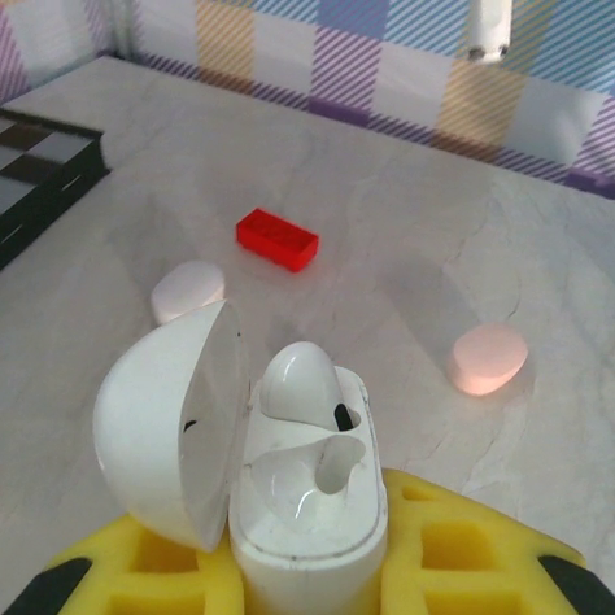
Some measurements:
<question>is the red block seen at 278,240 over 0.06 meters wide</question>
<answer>Nope.</answer>
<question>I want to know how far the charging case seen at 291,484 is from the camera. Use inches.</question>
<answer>2.5 inches.</answer>
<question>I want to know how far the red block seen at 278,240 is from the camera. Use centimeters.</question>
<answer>41.5 centimeters.</answer>
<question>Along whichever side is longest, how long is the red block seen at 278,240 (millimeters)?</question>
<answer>70 millimeters.</answer>
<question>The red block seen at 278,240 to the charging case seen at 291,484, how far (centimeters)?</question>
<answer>36.1 centimeters.</answer>
